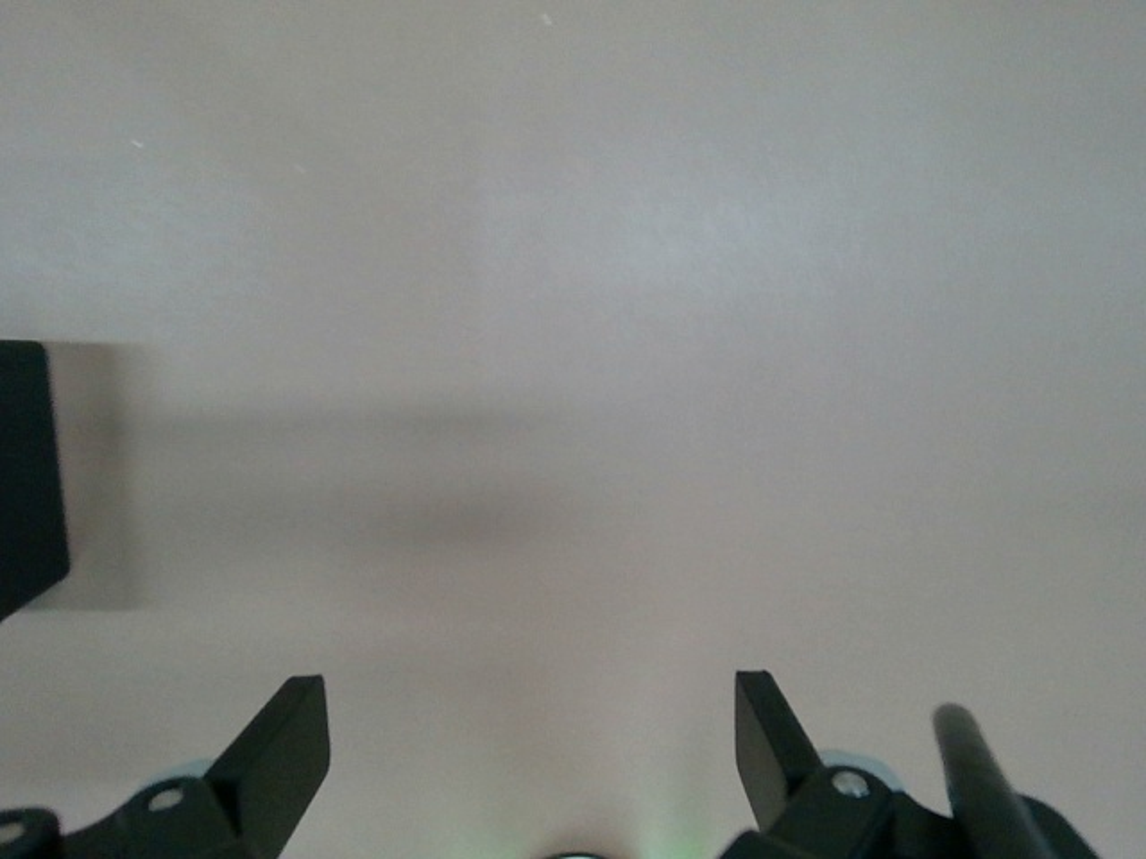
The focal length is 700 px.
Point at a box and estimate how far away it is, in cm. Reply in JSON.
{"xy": [27, 466], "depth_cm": 58.7}
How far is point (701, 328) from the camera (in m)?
0.617
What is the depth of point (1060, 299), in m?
0.612
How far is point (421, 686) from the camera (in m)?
0.677
